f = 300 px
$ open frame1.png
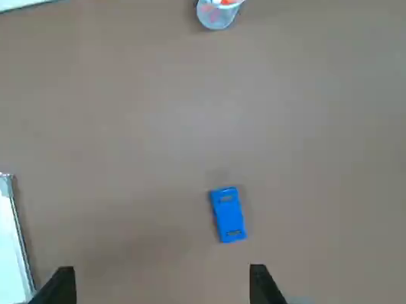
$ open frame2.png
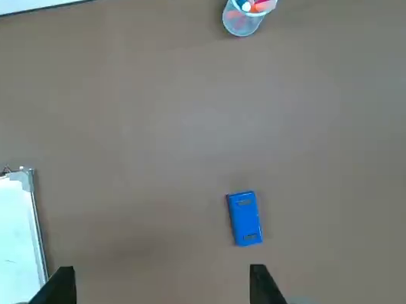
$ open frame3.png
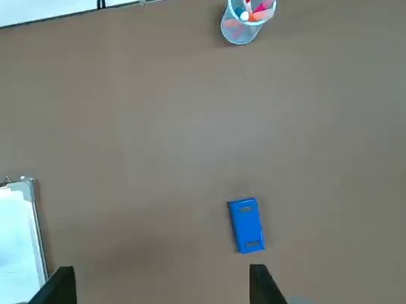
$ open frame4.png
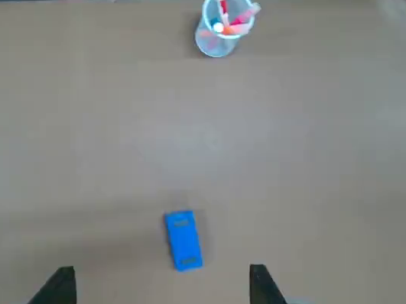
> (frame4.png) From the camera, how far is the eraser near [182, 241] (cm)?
55.6 cm.
